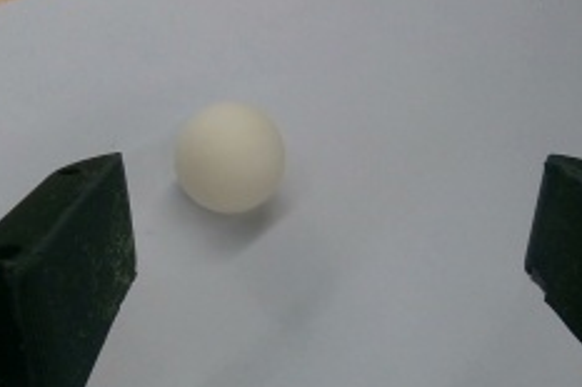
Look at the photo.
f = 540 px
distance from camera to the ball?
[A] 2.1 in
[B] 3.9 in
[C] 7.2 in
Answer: C
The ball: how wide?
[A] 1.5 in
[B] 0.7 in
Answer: A
